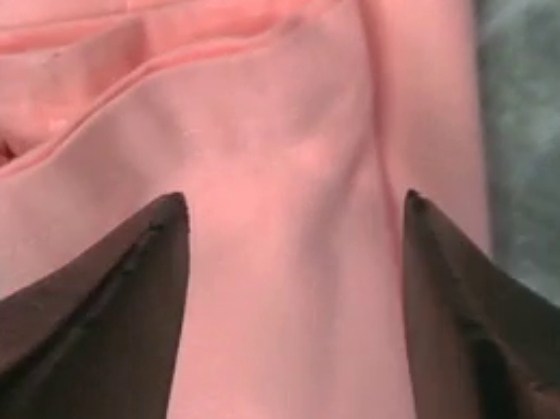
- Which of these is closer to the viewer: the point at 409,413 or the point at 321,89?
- the point at 321,89
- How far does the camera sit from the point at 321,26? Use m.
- 0.178 m
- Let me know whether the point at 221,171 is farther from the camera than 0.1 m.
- yes
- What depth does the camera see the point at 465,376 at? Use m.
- 0.087 m
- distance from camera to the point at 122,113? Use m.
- 0.193 m
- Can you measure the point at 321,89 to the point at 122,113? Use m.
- 0.046 m
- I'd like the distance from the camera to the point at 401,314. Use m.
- 0.207 m
